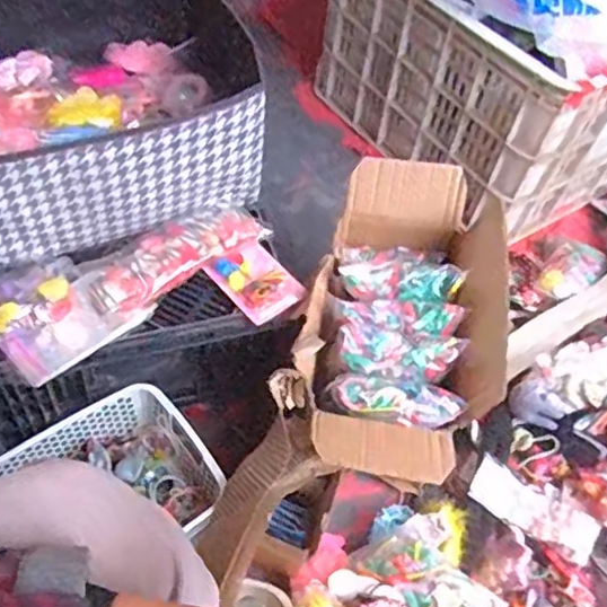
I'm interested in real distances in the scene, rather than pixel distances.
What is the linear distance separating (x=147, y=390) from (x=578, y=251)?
693 millimetres

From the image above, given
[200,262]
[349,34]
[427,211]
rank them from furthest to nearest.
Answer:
[349,34] → [427,211] → [200,262]

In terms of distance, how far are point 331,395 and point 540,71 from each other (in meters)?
0.526

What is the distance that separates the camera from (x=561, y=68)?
97.7 centimetres

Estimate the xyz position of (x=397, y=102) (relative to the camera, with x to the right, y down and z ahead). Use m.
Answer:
(0.147, -0.325, 1.188)

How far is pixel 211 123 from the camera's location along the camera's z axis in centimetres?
73.6

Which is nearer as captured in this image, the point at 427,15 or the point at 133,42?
the point at 133,42

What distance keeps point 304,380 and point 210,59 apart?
1.500ft

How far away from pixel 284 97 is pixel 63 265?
0.716m

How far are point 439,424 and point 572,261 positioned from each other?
0.494m

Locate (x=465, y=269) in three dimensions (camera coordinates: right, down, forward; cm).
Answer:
(18.0, -3.7, 82.5)

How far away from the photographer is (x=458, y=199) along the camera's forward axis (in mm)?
902

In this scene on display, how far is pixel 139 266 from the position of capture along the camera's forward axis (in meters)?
0.810

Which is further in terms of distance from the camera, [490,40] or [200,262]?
[490,40]

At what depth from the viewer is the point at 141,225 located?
826 mm

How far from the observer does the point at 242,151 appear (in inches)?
31.66

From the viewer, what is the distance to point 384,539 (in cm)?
80.0

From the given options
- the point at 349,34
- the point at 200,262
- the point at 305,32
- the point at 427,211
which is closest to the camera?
the point at 200,262

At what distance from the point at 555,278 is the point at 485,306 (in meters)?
0.386

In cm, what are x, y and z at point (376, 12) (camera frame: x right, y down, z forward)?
(10.6, -44.3, 112.8)

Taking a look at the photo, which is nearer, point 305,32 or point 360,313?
point 360,313

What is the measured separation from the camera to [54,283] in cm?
75.3

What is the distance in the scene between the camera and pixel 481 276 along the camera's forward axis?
792mm
